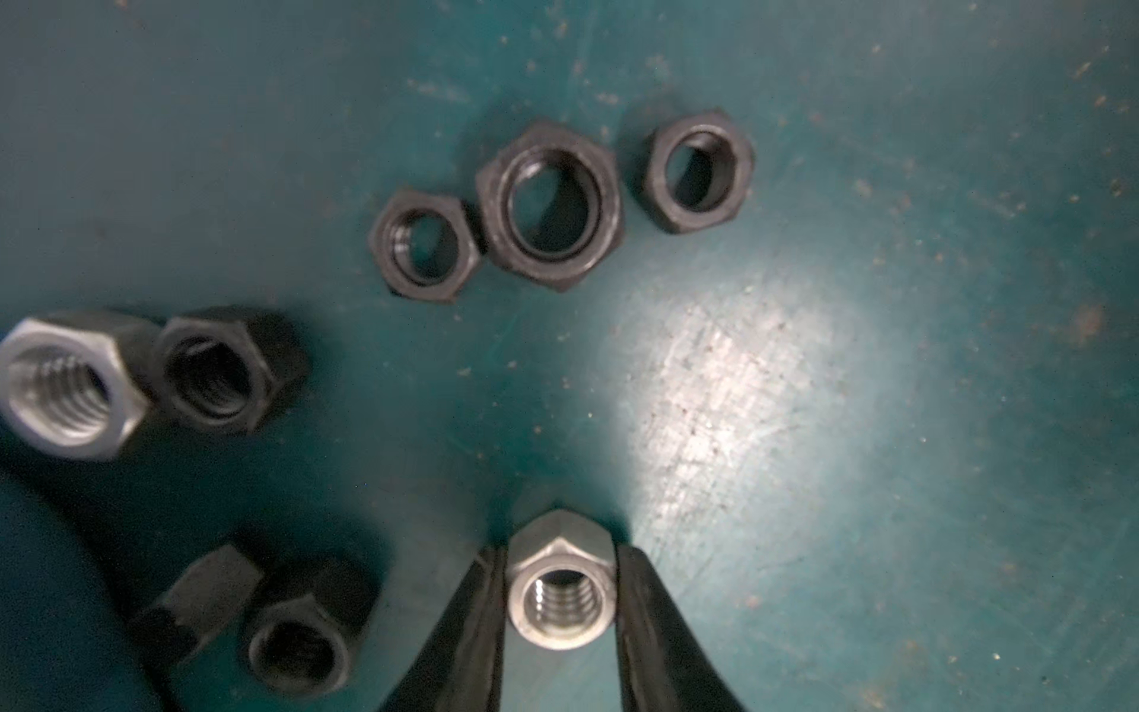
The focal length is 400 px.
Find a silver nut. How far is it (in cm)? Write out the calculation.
Location: (563, 555)
Opposite edges: (507, 579), (615, 579)
Apparent span = 615 - 507 = 108 px
Actual span ≈ 2.2 cm
Depth = focal length * actual span / apparent span = 400 * 2.2 / 108 = 8.1 cm
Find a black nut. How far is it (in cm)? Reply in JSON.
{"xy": [215, 362], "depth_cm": 7.5}
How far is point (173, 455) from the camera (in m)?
0.08
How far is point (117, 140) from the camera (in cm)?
6.8
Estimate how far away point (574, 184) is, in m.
0.07
